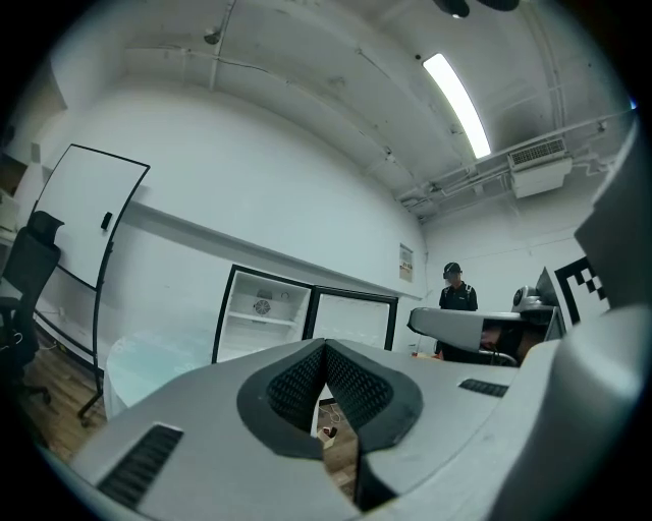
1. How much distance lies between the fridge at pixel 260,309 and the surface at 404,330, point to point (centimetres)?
~216.5 centimetres
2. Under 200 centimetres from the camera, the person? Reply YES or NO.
YES
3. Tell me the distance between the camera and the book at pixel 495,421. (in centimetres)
not found
